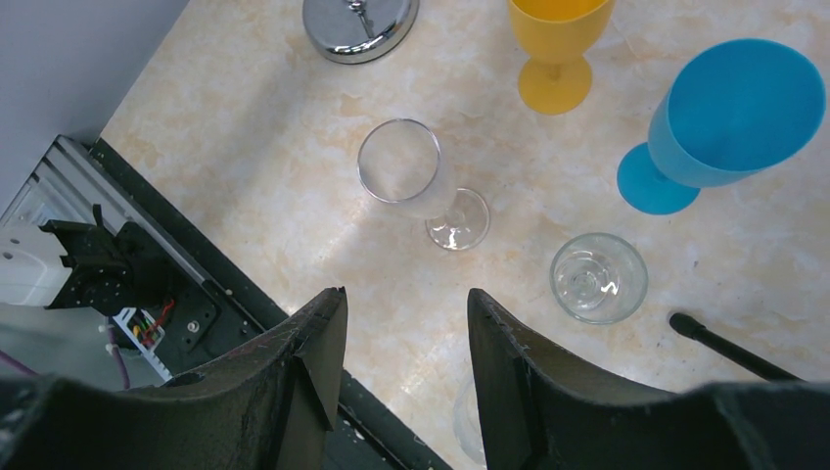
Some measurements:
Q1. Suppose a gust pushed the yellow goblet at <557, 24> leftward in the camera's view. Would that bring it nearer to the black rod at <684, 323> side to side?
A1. no

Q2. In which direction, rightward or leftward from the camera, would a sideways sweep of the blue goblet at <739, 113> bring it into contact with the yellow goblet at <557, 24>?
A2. leftward

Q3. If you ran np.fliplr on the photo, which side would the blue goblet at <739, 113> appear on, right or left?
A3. left

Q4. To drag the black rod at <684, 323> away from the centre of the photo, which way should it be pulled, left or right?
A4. right

